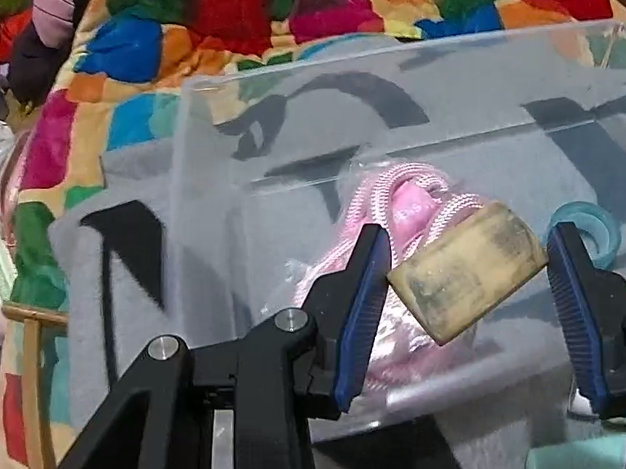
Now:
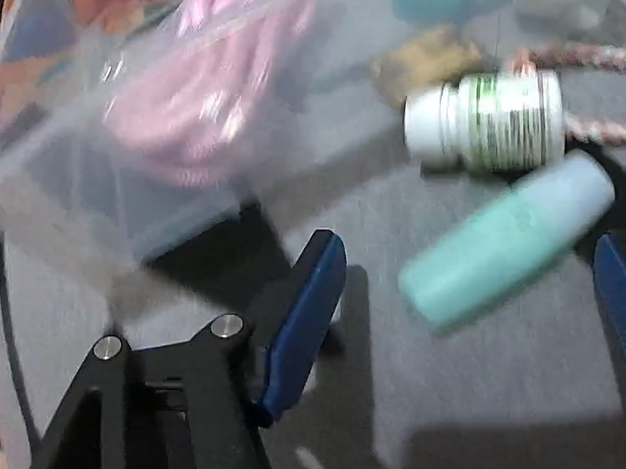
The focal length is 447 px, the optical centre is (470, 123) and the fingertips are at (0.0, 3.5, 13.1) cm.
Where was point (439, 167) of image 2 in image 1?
[584, 415]
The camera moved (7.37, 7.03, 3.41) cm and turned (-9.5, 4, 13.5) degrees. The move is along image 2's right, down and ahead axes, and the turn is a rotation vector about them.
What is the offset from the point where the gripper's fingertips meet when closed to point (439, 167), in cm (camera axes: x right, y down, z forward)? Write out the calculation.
Same point in image 1: (584, 415)
Lens distortion: too large to triangulate
Depth by eye ≈ 15.3 cm
Right of the camera = (x - centre x) * depth / focal length = (439 - 470) * 15.3 / 447 = -1.1 cm
Down from the camera = (y - centre y) * depth / focal length = (167 - 123) * 15.3 / 447 = 1.5 cm
Offset = (right, down, depth) - fingertips = (-1.1, 1.5, 15.3) - (0.0, 3.5, 13.1) = (-1.1, -2.0, 2.2) cm
Between the fingers? no
